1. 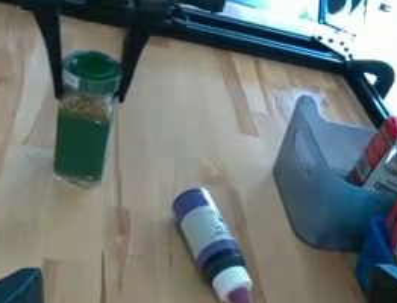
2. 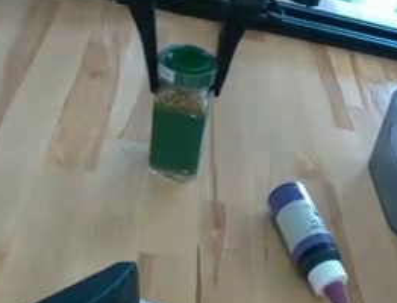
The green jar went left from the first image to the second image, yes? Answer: no
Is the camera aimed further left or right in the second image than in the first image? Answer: left
